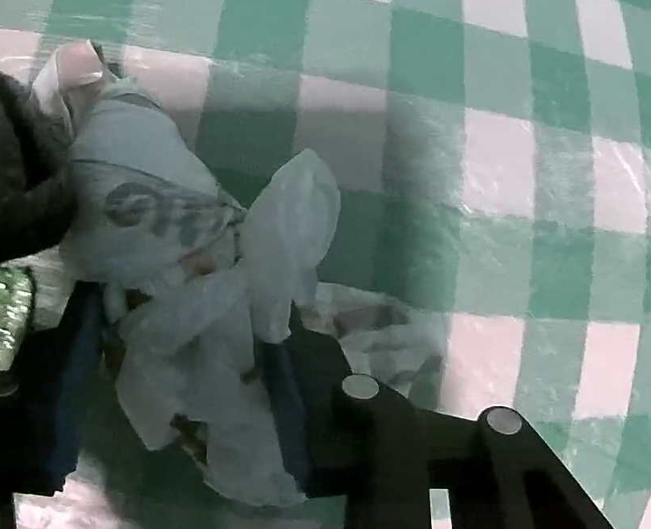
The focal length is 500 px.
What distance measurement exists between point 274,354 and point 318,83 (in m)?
0.096

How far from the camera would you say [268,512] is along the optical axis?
0.452 feet

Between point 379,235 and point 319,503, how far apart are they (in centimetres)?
8.5

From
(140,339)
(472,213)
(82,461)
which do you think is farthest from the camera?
(472,213)

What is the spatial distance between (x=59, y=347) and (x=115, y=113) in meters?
0.057

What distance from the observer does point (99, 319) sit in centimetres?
9.5

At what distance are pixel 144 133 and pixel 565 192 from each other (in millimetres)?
150

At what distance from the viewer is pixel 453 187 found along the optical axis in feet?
0.532

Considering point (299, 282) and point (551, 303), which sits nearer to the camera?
point (299, 282)

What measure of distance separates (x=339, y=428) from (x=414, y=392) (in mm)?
82

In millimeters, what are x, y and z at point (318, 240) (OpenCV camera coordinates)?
(-2, -5, 107)

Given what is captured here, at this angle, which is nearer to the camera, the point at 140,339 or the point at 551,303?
the point at 140,339

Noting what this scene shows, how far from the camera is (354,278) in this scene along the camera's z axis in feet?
0.500

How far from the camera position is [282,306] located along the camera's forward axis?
0.098 m

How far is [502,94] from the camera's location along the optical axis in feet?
0.554

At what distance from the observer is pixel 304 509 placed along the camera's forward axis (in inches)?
5.53

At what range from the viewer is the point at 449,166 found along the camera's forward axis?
16.2cm

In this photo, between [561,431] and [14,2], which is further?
[561,431]

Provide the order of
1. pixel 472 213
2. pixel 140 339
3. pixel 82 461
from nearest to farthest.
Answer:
pixel 140 339
pixel 82 461
pixel 472 213

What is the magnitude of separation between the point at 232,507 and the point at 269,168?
104 mm

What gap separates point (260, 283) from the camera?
9.9cm

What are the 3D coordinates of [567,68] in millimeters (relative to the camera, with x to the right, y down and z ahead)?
(104, -71, 176)

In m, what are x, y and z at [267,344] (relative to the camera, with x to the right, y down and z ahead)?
(-0.011, 0.016, 0.096)
